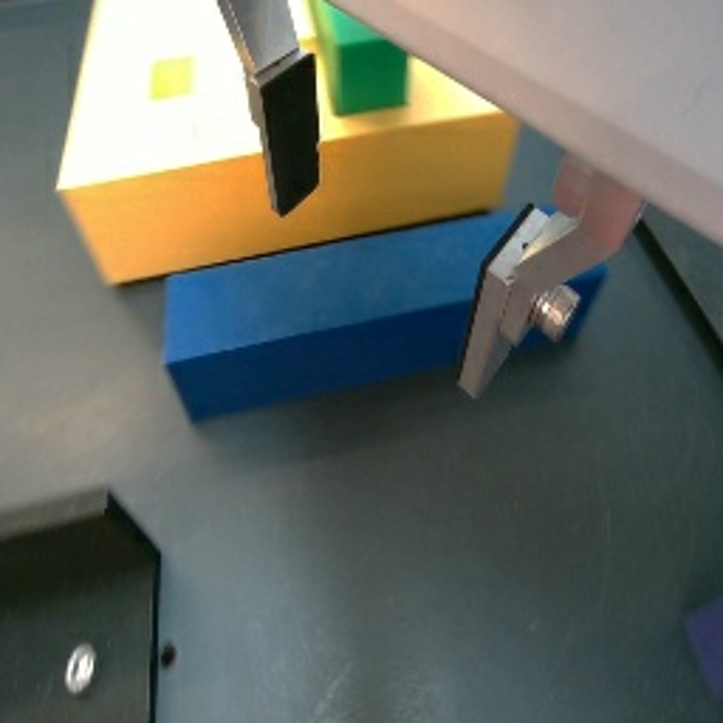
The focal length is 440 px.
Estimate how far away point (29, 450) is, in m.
0.202
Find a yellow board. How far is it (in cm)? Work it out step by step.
Location: (162, 170)
Opposite edges: (66, 141), (512, 141)
Size in the image = 512 − 66 = 446 px
True size ≈ 23.0 cm
Distance from the camera = focal length × true size / size in the image = 440 × 23.0 / 446 = 22.7 cm
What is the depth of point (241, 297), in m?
0.193
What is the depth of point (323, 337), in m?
0.188
